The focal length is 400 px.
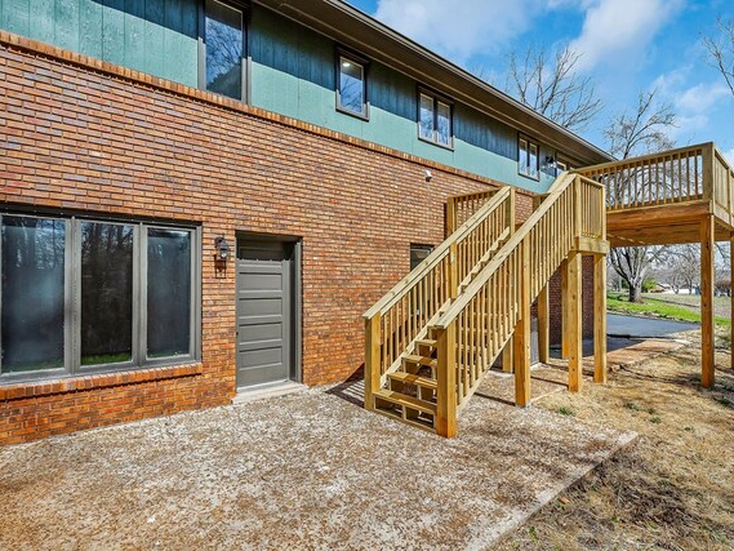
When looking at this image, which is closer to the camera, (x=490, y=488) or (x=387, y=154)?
(x=490, y=488)

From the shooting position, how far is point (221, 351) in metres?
5.32

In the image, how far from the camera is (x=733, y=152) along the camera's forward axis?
59.4 feet

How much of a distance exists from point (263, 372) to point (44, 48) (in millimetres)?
4600

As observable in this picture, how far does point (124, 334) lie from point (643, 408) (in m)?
6.86

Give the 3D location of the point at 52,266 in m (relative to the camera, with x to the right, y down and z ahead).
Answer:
(-3.35, -0.10, 4.29)

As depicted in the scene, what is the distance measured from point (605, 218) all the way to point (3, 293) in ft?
28.7

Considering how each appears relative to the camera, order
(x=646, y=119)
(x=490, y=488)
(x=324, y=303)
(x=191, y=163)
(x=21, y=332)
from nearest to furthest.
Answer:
(x=490, y=488) → (x=21, y=332) → (x=191, y=163) → (x=324, y=303) → (x=646, y=119)

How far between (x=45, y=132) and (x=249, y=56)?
9.16ft

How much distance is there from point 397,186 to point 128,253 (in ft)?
14.6

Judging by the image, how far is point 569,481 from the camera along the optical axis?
3.42 metres

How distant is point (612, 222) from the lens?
819 cm

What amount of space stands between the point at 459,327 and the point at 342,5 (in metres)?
4.88

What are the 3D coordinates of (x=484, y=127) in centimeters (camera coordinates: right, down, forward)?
(274, -347, 947)

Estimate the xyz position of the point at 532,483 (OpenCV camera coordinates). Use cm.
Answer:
(139, 174, 340)

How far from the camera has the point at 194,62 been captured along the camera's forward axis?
5313mm

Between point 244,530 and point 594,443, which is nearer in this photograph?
point 244,530

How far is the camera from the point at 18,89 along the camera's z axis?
4.08 m

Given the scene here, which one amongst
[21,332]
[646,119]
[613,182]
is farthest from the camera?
[646,119]

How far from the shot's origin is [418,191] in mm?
7637

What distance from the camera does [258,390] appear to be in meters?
5.81

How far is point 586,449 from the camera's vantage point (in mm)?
4097

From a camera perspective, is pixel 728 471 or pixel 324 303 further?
pixel 324 303
